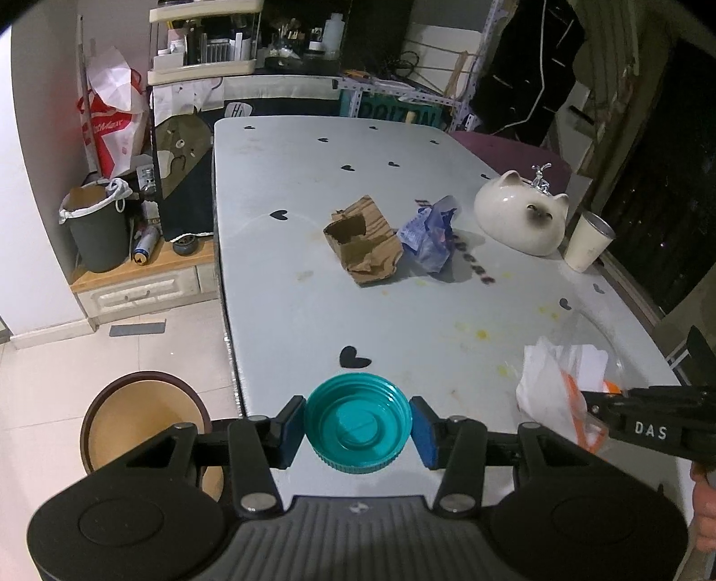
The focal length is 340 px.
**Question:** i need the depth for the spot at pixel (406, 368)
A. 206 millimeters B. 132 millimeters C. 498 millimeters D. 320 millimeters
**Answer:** D

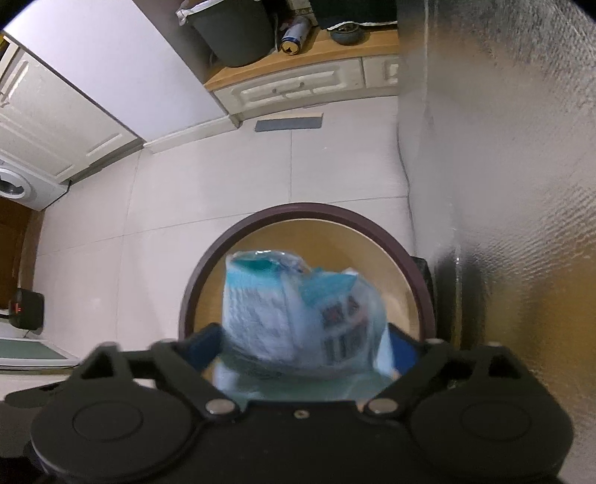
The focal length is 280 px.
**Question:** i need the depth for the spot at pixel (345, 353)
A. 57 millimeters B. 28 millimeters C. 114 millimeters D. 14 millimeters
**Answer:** C

